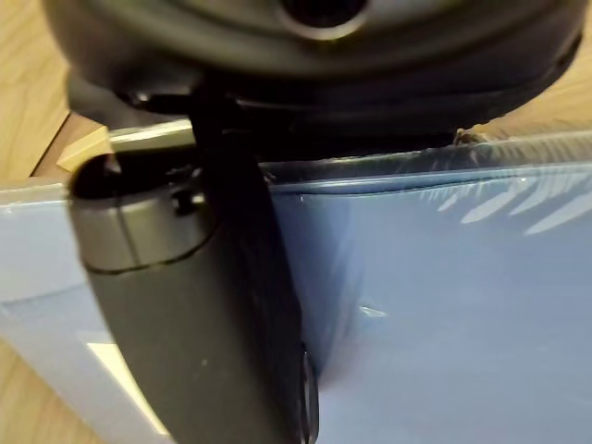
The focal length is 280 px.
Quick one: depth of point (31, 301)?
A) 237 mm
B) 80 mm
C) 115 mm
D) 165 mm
C
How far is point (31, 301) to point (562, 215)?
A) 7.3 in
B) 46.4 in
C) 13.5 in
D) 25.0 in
A
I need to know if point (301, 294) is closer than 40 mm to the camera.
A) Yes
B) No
B
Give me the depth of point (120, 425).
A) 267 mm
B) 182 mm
B
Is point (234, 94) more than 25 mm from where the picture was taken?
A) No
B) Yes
B
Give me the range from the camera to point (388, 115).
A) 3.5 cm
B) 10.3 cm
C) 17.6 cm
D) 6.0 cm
D
